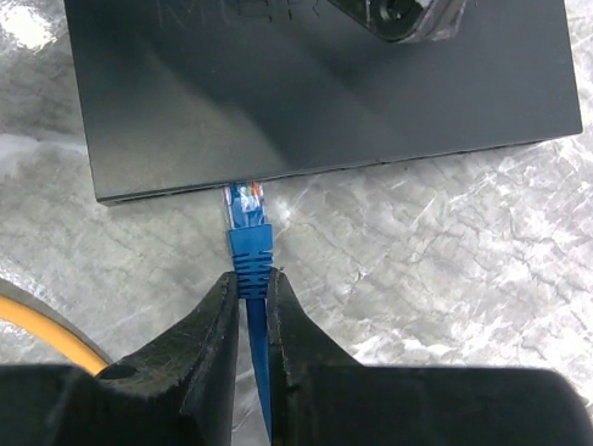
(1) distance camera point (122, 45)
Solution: It's roughly 13 centimetres from the lens.
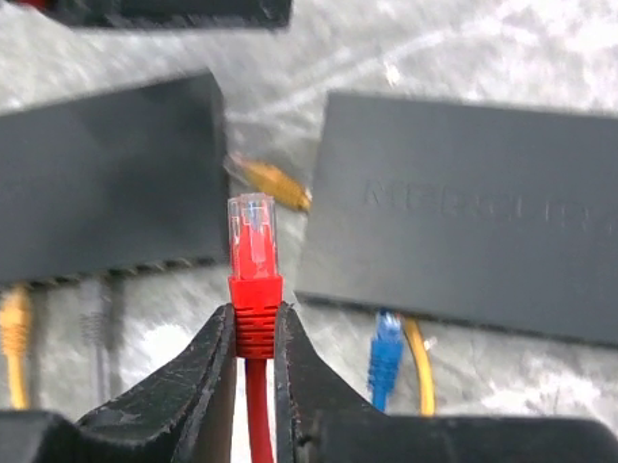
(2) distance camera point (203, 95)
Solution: It's roughly 27 centimetres from the lens.
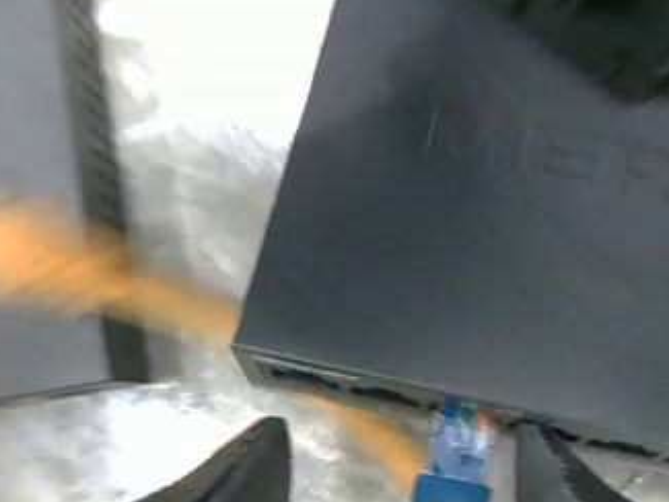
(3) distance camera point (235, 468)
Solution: It's roughly 11 centimetres from the lens.
